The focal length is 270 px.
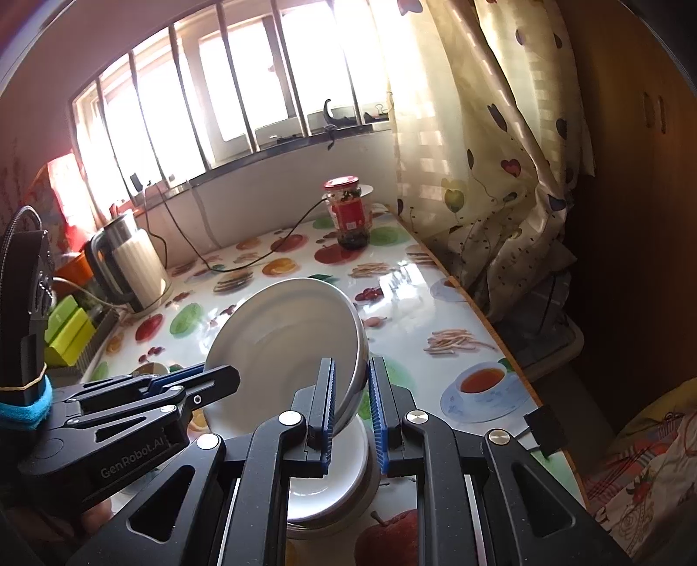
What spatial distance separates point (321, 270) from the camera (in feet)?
1.589

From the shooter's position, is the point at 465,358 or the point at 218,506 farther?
the point at 465,358

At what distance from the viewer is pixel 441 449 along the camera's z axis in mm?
61

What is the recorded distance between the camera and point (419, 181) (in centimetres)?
54.6

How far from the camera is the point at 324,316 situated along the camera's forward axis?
0.152m

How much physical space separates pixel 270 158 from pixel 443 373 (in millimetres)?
625

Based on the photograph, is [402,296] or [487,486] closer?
[487,486]

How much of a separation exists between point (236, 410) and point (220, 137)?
2.458 ft

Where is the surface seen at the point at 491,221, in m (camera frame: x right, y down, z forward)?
(0.311, -0.161, 0.509)

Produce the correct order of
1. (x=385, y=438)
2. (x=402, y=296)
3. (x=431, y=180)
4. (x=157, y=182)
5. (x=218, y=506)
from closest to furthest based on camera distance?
(x=218, y=506), (x=385, y=438), (x=402, y=296), (x=431, y=180), (x=157, y=182)

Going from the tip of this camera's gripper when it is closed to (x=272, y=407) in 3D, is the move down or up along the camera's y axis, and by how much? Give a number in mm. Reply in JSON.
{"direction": "down", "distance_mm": 36}

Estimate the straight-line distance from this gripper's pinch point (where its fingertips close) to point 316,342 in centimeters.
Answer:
3.5

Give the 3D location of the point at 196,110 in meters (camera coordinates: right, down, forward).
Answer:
(-0.416, -0.511, 0.517)

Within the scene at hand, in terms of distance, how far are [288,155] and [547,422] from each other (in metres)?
0.723

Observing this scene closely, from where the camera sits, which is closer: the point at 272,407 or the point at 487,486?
the point at 487,486

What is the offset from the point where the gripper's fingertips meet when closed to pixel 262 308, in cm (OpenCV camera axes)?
(-5.5, -2.9, 3.6)

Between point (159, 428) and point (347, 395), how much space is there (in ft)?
0.259

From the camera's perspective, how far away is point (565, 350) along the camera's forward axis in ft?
1.826

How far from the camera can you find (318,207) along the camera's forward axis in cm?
69.2

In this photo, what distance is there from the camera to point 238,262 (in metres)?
0.599

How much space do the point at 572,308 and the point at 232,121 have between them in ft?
3.854

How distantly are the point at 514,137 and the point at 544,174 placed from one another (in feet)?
0.318

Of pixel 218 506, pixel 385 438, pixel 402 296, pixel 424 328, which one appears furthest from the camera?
pixel 402 296

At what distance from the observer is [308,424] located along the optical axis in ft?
0.248

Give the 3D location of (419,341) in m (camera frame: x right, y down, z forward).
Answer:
(0.085, 0.055, 0.308)

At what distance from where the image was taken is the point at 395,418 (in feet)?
0.251

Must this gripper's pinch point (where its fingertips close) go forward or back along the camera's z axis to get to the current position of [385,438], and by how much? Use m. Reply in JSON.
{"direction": "back", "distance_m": 0.059}
